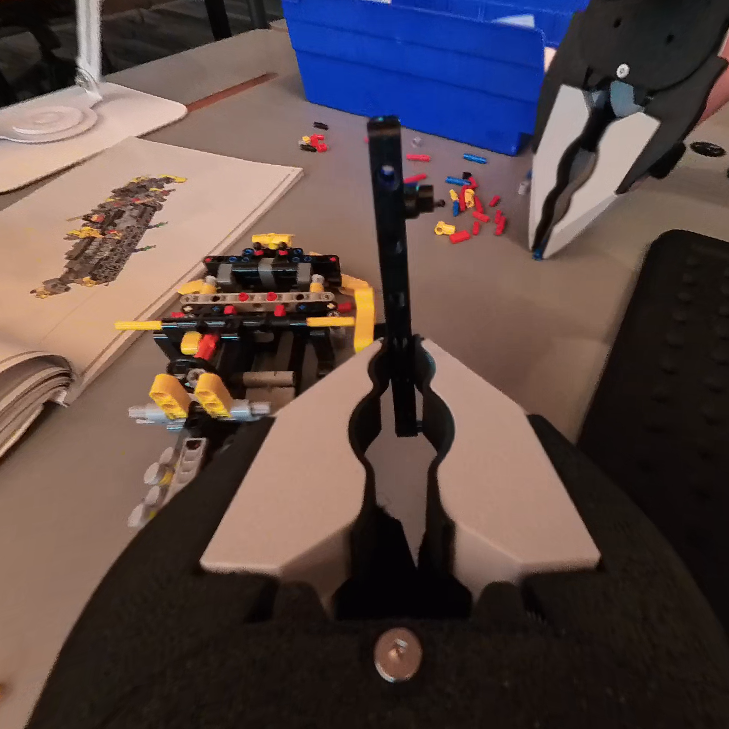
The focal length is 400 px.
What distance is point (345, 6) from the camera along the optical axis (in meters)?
0.39

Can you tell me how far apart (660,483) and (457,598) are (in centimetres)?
10.2

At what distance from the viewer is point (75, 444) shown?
219 mm

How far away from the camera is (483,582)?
2.64 inches

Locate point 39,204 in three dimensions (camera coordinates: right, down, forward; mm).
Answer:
(-260, -129, 363)

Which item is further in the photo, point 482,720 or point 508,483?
point 508,483

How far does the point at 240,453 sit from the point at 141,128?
0.49m

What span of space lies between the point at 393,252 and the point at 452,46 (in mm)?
356

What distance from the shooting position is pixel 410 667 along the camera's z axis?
51 millimetres

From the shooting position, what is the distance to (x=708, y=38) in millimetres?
181

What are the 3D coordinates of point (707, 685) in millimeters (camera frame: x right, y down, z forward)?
(43, 41, 44)

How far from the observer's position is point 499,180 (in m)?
0.37

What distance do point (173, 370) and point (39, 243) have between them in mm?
219

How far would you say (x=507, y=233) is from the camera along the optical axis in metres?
0.31

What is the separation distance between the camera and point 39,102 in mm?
498

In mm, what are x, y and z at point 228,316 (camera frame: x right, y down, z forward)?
(-66, -24, 213)

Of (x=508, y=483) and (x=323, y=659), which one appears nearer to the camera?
(x=323, y=659)

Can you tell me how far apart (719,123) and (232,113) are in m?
0.56

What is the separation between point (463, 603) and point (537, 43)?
402 mm

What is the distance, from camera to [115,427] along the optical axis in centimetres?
22.3
